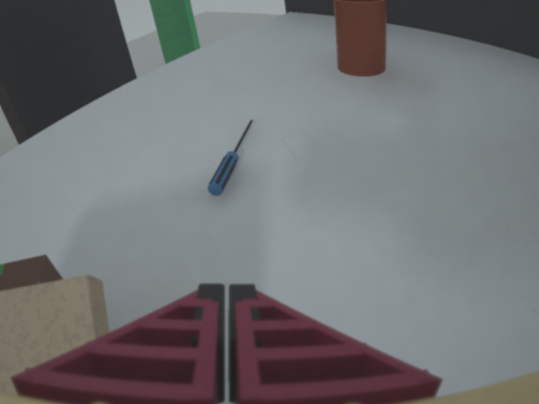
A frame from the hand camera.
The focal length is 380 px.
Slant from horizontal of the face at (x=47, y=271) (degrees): 89 degrees
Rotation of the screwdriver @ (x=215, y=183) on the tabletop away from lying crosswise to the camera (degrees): 76 degrees
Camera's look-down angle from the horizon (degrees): 41 degrees
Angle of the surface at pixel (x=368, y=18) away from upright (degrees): 0 degrees
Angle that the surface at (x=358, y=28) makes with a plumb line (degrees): 0 degrees
